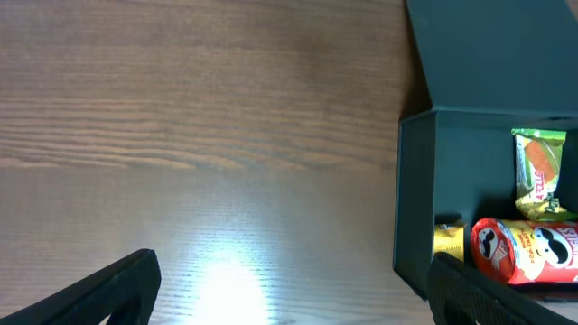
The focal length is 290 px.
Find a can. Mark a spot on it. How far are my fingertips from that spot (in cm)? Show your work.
Where the fingertips would meet: at (288, 267), depth ~ 9.5 cm
Can: at (529, 251), depth ~ 28.8 cm
Forward = object depth - fingertip depth = 28.8 - 9.5 = 19.3 cm
Right of the fingertips ~ 23.7 cm
Down from the fingertips ~ 5.4 cm
Total distance = sqrt(forward**2 + right**2 + down**2) = sqrt(19.3**2 + 23.7**2 + 5.4**2) = 31.0 cm
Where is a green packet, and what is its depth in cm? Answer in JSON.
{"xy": [539, 171], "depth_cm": 33.1}
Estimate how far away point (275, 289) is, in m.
0.35
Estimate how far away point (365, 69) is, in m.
0.35
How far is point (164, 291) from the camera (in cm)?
34.5
